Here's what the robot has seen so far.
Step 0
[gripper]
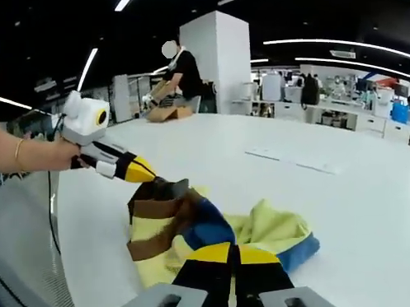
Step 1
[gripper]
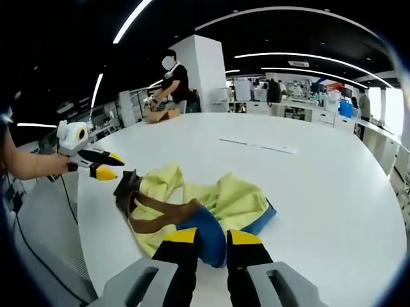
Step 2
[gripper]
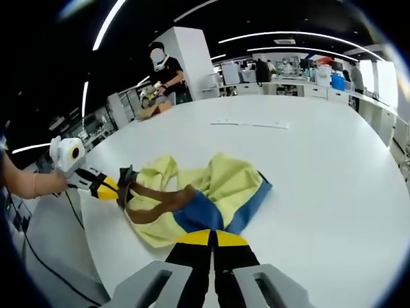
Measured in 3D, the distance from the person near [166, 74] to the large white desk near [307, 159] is 1.7m.
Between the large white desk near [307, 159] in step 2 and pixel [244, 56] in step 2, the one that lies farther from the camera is pixel [244, 56] in step 2.
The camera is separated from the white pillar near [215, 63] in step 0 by 2.8m.
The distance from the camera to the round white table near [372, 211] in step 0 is 0.2m.
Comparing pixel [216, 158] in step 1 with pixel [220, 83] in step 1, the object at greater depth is pixel [220, 83] in step 1.
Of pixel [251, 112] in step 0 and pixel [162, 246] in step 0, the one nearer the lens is pixel [162, 246] in step 0.
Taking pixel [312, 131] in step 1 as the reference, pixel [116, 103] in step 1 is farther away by 3.9m.
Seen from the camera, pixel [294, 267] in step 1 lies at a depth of 0.1m.
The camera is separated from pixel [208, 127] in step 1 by 0.7m.
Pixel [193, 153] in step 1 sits 0.5m from the camera.
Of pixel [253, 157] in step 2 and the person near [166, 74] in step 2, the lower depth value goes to pixel [253, 157] in step 2.
